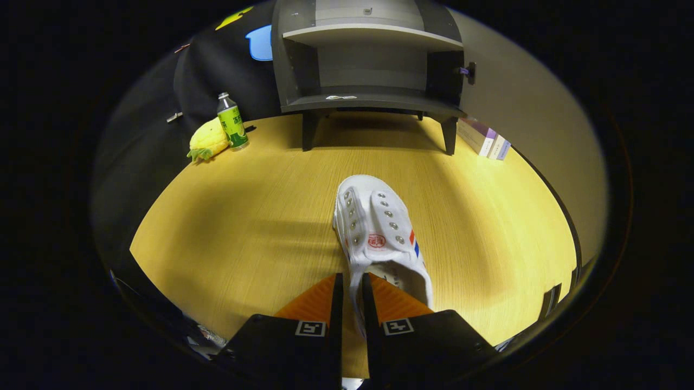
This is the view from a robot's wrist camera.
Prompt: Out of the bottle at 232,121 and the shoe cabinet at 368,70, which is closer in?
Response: It looks like the bottle is nearer.

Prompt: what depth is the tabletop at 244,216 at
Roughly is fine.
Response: Roughly 25 centimetres from the viewpoint.

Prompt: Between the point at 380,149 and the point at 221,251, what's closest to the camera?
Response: Going with the point at 221,251.

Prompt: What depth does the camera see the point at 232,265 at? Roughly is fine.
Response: Close to 19 centimetres.

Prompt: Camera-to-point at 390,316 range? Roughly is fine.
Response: Approximately 8 centimetres.

